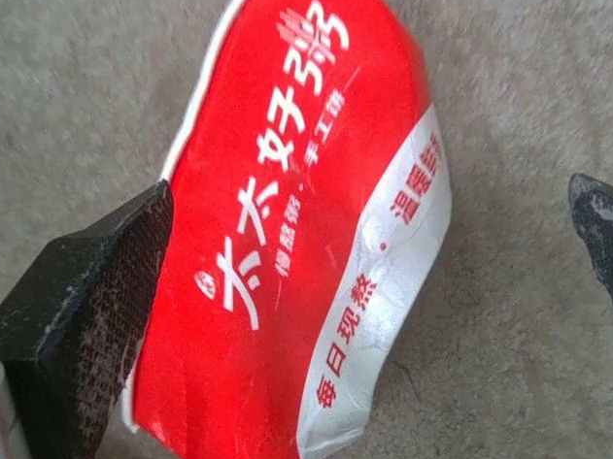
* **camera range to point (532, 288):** 9 inches
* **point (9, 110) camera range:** 9 inches
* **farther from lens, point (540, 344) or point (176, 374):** Point (540, 344)
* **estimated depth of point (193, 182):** 7 inches
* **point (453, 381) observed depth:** 9 inches
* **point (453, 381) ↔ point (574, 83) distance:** 5 inches
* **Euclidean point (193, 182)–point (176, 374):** 2 inches
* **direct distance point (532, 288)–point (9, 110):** 11 inches
